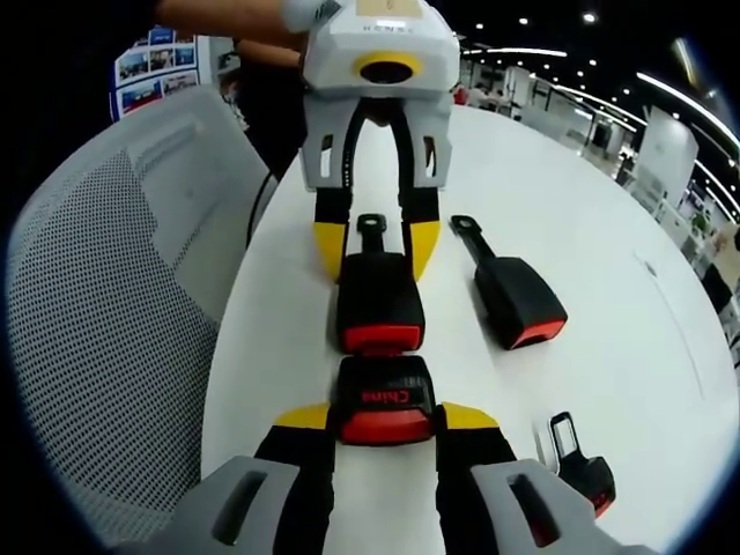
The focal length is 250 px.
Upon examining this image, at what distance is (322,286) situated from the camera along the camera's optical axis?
19.2 centimetres

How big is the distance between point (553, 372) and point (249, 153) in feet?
1.37

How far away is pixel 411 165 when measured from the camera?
150 millimetres

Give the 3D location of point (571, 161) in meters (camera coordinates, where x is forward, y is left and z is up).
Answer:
(0.620, -0.737, 0.476)

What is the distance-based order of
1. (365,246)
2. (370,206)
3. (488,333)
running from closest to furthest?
(488,333)
(365,246)
(370,206)

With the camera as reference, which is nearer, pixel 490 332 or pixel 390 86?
pixel 390 86

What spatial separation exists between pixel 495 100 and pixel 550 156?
4.32 meters

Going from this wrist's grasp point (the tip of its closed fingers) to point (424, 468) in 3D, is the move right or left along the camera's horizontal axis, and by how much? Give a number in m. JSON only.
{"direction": "right", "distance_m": 0.022}

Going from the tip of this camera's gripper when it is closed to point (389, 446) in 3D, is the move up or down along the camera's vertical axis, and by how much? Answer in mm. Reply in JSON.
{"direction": "down", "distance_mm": 27}

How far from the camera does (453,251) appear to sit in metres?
0.22

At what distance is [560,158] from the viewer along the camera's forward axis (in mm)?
593

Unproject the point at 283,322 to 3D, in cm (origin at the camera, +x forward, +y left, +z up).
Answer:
(16.8, 6.8, -2.6)

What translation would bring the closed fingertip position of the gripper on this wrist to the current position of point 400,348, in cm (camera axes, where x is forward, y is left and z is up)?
(1.9, -1.0, 2.4)

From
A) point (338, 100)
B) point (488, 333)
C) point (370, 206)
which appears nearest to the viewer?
point (338, 100)

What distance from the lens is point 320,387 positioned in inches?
5.44

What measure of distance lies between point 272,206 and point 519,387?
0.32 m

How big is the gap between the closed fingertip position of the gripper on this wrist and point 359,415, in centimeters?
2.8

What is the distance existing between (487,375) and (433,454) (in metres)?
0.06

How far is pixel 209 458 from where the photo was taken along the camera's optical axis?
0.10 meters

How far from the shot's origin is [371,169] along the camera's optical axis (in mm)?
347

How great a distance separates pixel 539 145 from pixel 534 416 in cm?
99.3

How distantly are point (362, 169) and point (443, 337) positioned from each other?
0.29 meters

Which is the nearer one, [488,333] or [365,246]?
[488,333]

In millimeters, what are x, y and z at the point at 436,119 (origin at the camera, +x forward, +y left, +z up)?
(131, -38, 110)

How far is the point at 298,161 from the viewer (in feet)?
1.24

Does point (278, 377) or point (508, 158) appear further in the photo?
point (508, 158)

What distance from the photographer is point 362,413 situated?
0.10 m
